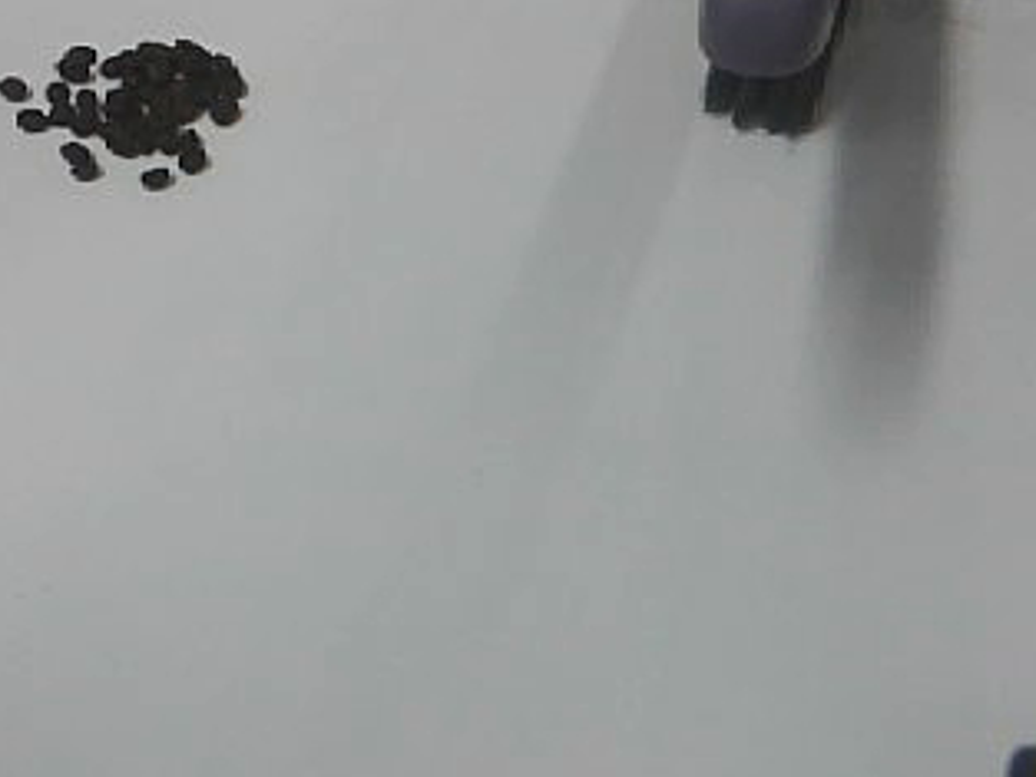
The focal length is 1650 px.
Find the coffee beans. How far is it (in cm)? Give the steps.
Position in the image: (127, 104)
Edges: (14, 115), (243, 115)
Size in the image = 243 − 14 = 229 px
Actual size ≈ 7.2 cm
Distance = focal length × actual size ÷ size in the image = 1650 × 7.2 ÷ 229 = 51.9 cm
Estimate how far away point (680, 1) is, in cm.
55.1
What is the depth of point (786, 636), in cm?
39.4
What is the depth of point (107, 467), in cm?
43.5
